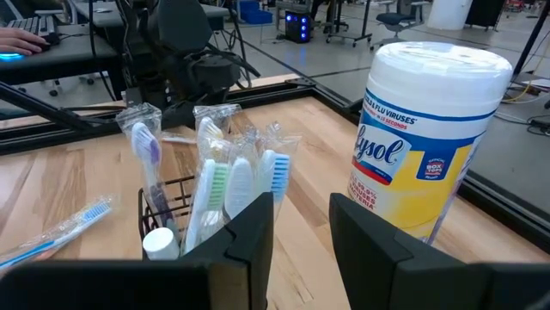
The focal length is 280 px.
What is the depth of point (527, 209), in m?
0.362
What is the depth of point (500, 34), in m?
4.989
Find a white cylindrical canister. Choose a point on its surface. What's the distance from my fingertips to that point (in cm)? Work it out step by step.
Where the fingertips would meet: at (301, 203), depth ≈ 10.9 cm
White cylindrical canister: at (438, 82), depth ≈ 20.1 cm
Forward = object depth − fingertip depth = 20.1 − 10.9 = 9.2 cm
Right of the fingertips ≈ 10.9 cm
Down from the fingertips ≈ -7.2 cm
Distance = √(forward² + right² + down²) = √(9.2² + 10.9² + (-7.2)²) = 16.0 cm
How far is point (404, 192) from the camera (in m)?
0.254
